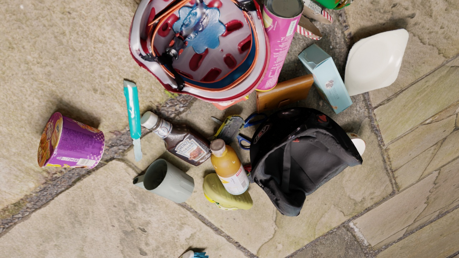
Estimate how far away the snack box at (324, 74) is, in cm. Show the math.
Edges: (308, 46), (345, 109)
Real size ≈ 17.4 cm
Size in pixels = √((345 − 308)² + (109 − 46)²) = 73 px
Focal length ≈ 330 px
Distance = focal length × real size ÷ size in pixels = 330 × 17.4 ÷ 73 = 78.7 cm
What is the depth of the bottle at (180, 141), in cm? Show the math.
Edges: (141, 116), (209, 157)
Real size ≈ 18.7 cm
Size in pixels = √((209 − 141)² + (157 − 116)²) = 79 px
Distance = focal length × real size ÷ size in pixels = 330 × 18.7 ÷ 79 = 78.1 cm
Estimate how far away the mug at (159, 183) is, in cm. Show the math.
Edges: (135, 177), (187, 199)
Real size ≈ 14.5 cm
Size in pixels = √((187 − 135)² + (199 − 177)²) = 56 px
Distance = focal length × real size ÷ size in pixels = 330 × 14.5 ÷ 56 = 85.4 cm
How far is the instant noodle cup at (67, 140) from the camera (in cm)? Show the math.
Edges: (40, 140), (104, 140)
Real size ≈ 13.2 cm
Size in pixels = 104 − 40 = 64 px
Distance = focal length × real size ÷ size in pixels = 330 × 13.2 ÷ 64 = 68.1 cm
